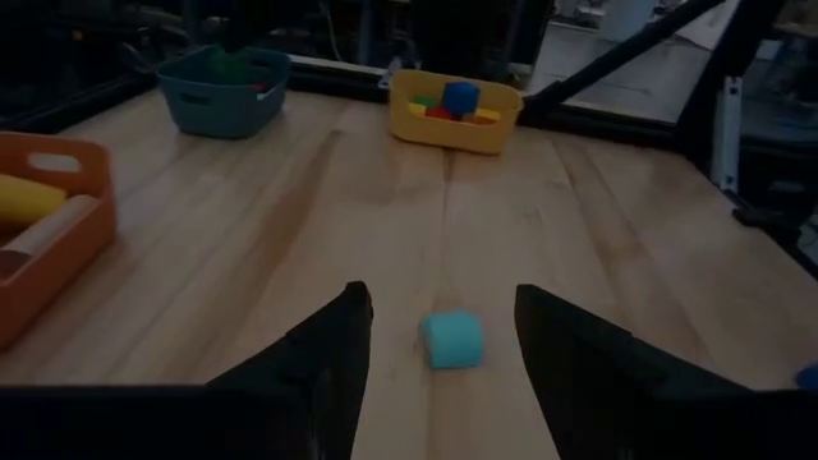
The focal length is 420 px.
### To move the yellow block at (x=32, y=199) farther from the frame's centre, would a right or left pan of the camera help?
[A] left [B] right
B

### Should the operator aim the camera further right or left to push the yellow block at (x=32, y=199) out of the frame sooner?
[A] left [B] right
B

